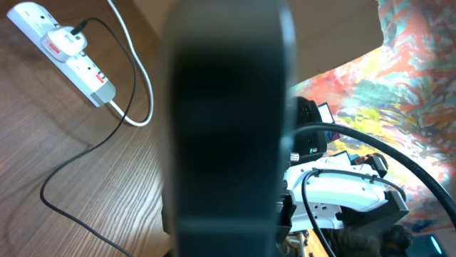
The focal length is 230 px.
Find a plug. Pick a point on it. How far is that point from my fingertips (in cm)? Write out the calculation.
Where the fingertips would meet: pixel (226, 210), depth ≈ 9.5 cm
Plug: pixel (64, 43), depth ≈ 38.8 cm
Forward = object depth - fingertip depth = 38.8 - 9.5 = 29.3 cm
Right of the fingertips ≈ -27.8 cm
Down from the fingertips ≈ -17.8 cm
Straight-line distance = √(forward² + right² + down²) = √(29.3² + (-27.8)² + (-17.8)²) = 44.1 cm
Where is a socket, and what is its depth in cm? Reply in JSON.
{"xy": [30, 17], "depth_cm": 38.7}
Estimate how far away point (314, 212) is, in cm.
41.5
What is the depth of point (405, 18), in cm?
205.4
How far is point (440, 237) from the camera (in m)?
3.357
